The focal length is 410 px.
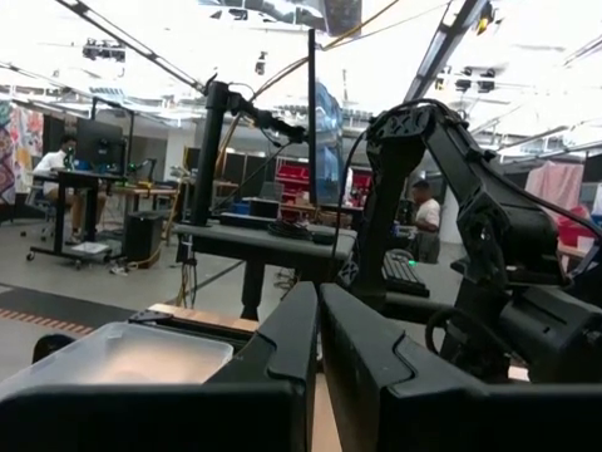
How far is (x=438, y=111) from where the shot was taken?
1.641 feet

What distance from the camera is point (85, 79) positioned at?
5.228 m

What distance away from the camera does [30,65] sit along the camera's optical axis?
5186 millimetres

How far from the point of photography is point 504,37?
408.5 cm

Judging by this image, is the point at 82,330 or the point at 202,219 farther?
the point at 82,330

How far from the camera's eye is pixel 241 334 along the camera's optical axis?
72.1cm

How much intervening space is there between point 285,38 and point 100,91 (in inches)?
103.02

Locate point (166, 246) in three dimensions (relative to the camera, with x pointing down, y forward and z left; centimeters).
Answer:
(25.7, 493.8, 167.0)

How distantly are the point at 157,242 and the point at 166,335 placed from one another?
13.849ft

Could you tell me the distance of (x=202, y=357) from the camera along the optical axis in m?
0.565

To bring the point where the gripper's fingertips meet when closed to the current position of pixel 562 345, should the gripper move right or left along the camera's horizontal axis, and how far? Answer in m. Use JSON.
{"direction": "right", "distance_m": 0.192}

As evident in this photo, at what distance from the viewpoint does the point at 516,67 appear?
4.448m

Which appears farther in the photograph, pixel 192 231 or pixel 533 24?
pixel 533 24

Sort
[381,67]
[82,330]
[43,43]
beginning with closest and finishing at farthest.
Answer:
1. [82,330]
2. [381,67]
3. [43,43]

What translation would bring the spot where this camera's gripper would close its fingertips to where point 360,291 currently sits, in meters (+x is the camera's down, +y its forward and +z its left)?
(0.081, 0.519, -0.086)

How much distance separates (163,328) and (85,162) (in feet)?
13.106

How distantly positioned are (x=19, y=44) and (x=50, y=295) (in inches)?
156.59

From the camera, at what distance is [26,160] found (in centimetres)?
526.9

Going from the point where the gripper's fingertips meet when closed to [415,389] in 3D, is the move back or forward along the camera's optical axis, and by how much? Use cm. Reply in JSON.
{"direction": "back", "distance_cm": 5.4}

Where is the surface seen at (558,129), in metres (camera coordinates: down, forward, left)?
(-1.034, 4.494, -2.775)

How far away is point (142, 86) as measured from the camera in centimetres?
524.9

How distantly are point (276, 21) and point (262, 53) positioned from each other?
0.549 m

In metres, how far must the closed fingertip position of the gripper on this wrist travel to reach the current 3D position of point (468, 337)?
0.337

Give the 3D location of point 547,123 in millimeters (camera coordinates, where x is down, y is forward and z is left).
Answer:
(-1113, 4536, -2680)

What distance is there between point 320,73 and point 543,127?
438.7 centimetres

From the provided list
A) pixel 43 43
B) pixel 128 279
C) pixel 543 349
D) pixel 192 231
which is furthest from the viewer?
pixel 43 43
